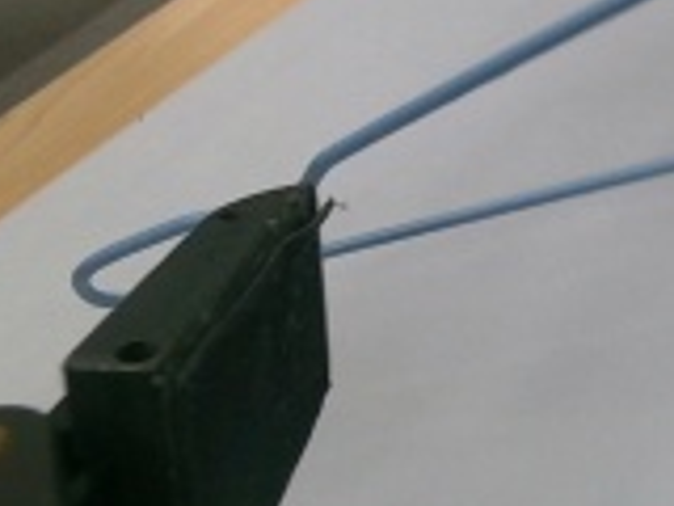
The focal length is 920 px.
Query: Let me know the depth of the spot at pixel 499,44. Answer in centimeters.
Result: 37.7 centimeters
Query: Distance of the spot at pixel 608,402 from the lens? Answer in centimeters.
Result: 26.4 centimeters
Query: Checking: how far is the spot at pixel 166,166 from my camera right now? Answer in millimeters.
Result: 391 millimeters
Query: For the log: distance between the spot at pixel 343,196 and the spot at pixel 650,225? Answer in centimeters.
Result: 11.6 centimeters
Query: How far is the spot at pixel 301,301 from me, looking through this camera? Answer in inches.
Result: 3.8 inches
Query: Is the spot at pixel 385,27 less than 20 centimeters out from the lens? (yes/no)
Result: No
